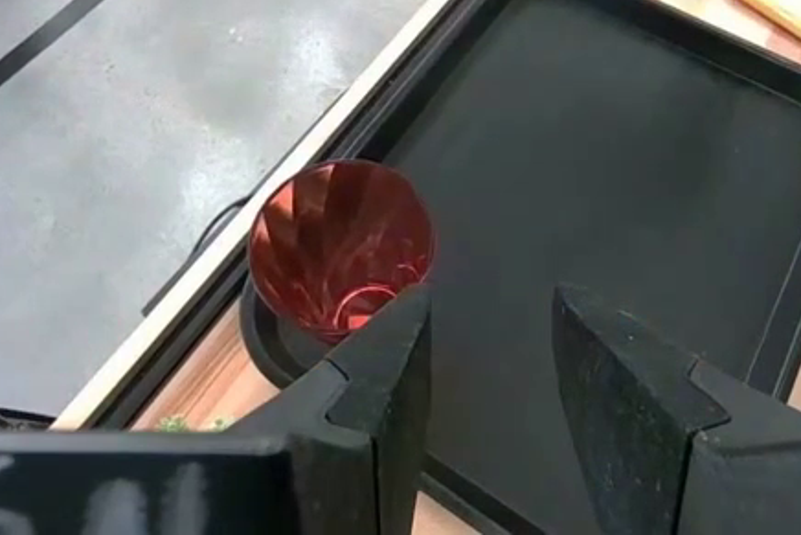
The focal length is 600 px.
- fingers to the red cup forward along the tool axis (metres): 0.219
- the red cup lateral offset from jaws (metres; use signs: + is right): -0.071
